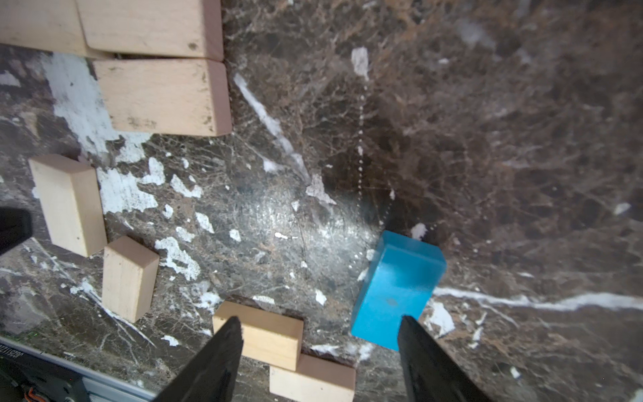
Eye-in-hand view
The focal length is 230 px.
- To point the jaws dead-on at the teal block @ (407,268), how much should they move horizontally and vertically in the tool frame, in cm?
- right by 4.1 centimeters, up by 1.3 centimeters
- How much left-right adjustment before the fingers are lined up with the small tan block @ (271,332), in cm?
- left by 3.1 centimeters
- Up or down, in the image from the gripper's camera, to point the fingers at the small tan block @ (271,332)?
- down
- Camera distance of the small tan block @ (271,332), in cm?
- about 14.4 centimeters
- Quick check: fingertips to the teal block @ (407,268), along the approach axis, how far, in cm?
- about 2.1 centimeters
